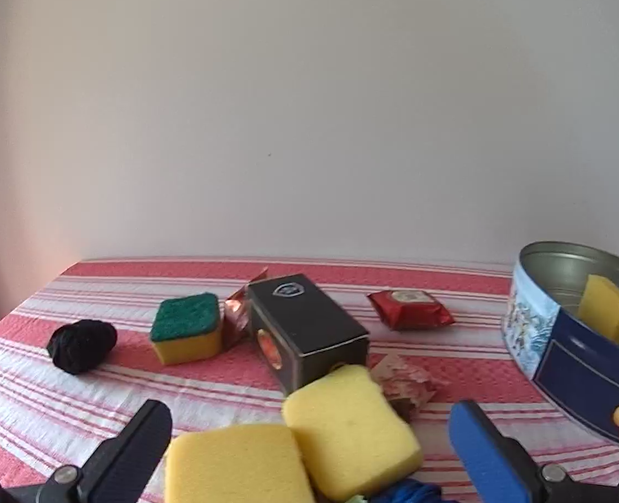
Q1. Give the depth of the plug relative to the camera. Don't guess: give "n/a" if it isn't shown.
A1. n/a

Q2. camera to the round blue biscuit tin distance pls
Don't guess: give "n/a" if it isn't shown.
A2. 153mm.

